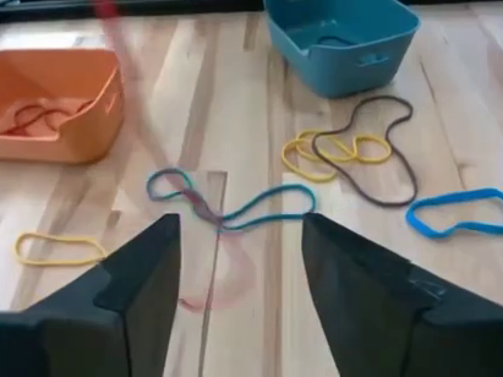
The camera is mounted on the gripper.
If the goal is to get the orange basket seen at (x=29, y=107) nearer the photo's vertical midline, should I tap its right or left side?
left
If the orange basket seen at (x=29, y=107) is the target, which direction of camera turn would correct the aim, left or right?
left
